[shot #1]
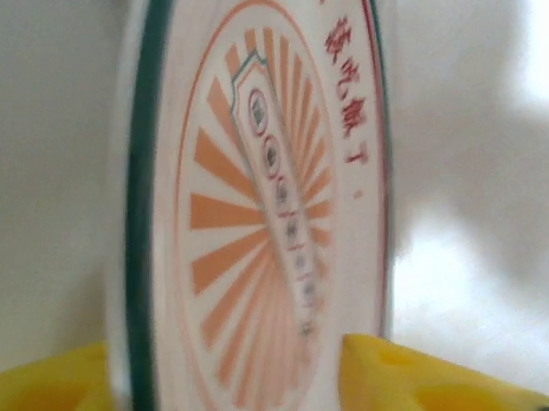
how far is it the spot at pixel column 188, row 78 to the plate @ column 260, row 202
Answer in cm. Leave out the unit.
5.1
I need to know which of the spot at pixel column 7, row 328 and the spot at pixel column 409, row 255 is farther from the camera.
spot at pixel column 409, row 255
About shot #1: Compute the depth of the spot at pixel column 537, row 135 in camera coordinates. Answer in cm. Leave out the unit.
29.3
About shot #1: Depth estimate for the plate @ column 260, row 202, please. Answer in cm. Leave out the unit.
14.8
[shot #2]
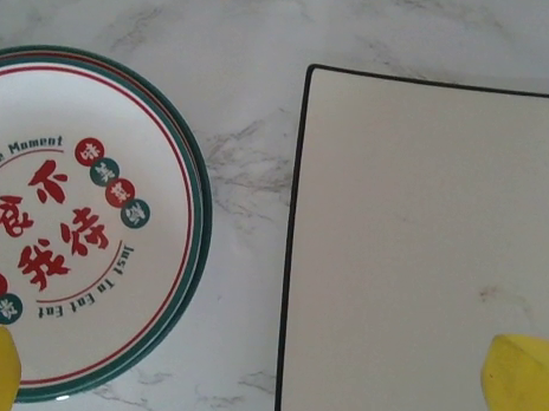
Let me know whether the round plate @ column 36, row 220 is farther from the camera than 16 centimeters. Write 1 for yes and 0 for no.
1
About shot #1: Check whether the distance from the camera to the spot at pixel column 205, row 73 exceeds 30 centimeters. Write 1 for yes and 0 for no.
0
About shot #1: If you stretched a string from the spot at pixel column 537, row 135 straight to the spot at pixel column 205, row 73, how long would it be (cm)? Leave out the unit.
25.1
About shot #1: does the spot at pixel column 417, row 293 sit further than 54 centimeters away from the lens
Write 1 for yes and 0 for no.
0
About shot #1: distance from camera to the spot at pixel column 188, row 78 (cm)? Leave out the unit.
11.0
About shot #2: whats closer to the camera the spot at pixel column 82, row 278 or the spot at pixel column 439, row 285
spot at pixel column 82, row 278
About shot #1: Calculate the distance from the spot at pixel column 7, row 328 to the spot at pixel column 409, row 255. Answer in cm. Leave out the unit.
32.6
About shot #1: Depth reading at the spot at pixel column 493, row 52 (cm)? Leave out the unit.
28.6
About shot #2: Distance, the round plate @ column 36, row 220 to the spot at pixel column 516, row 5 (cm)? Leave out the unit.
34.0
